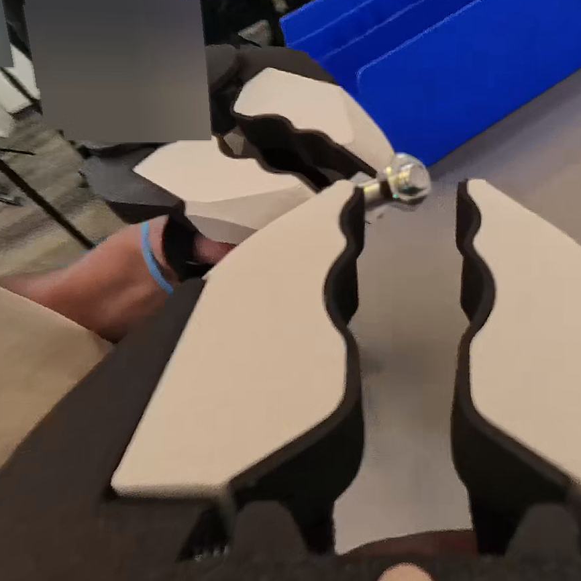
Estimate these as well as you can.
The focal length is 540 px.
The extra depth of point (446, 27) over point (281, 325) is 24.3 centimetres.
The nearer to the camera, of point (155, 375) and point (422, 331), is point (155, 375).
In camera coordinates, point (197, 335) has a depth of 8.9 centimetres.
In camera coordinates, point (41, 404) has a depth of 32.1 centimetres.
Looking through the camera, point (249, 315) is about 9.1 centimetres away.
